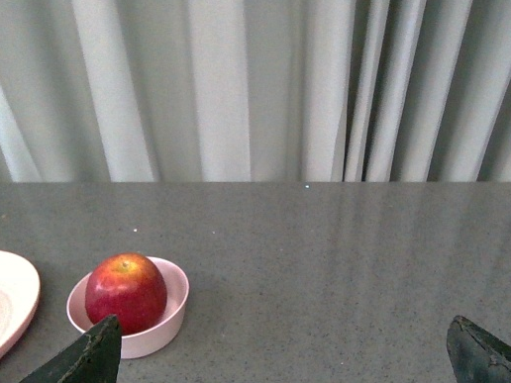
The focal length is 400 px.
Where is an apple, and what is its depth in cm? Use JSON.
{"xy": [125, 287], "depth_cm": 36.3}
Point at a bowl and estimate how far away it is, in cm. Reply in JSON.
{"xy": [138, 344], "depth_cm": 36.8}
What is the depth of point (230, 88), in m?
0.630
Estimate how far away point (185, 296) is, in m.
0.395
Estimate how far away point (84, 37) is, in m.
0.591
